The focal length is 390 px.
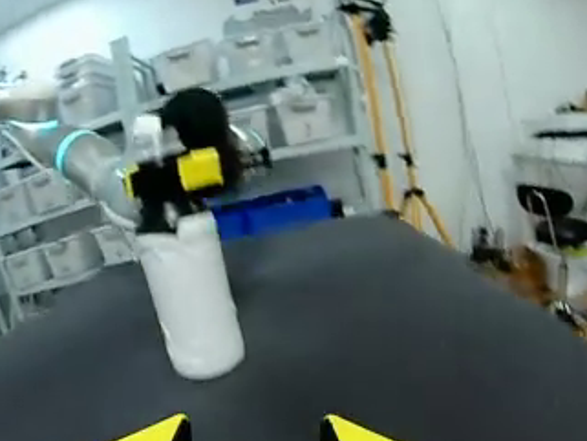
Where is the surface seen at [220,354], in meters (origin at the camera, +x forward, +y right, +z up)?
(0.279, -0.056, -0.102)

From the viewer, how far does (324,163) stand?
2389mm

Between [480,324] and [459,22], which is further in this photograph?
[459,22]

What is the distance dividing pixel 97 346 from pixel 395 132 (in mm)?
2235

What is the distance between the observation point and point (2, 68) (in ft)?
7.380

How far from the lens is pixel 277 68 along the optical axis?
1.858 metres

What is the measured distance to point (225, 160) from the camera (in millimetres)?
350

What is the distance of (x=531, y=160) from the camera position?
2.006 meters

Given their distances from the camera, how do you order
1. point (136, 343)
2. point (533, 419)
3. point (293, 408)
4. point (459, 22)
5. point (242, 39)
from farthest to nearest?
point (459, 22)
point (242, 39)
point (136, 343)
point (293, 408)
point (533, 419)

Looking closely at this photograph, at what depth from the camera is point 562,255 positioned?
1511mm

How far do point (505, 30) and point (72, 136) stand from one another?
2.848 metres

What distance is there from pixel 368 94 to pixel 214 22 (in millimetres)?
1200

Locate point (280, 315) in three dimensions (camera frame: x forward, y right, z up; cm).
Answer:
(38.9, -1.3, -9.7)

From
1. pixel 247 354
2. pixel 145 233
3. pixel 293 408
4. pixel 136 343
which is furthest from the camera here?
pixel 136 343

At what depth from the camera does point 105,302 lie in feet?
1.786

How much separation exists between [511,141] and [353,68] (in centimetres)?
134.2

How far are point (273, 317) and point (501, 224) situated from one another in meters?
2.594

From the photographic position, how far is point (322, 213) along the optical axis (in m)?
1.934

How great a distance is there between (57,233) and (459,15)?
10.435 feet

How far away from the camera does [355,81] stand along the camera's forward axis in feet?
6.200

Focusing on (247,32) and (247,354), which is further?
(247,32)

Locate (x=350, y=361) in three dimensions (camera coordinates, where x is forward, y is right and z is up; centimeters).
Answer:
(27.2, 4.4, -10.3)
